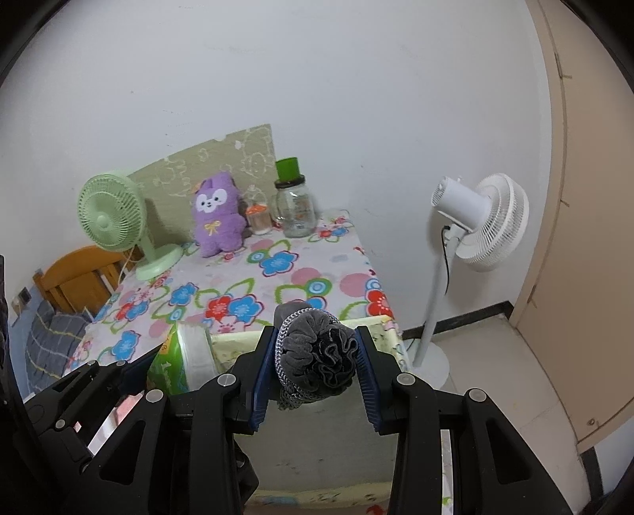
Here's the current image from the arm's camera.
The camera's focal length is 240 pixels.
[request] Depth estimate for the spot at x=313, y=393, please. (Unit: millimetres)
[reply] 94 mm
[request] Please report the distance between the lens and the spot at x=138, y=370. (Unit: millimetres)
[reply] 107 mm
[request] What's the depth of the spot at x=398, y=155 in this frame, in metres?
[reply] 0.607 m
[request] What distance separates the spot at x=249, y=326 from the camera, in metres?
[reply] 0.365 m
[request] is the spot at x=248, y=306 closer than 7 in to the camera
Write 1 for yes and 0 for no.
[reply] 0
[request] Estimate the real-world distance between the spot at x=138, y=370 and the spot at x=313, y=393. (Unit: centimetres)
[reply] 10.4 cm
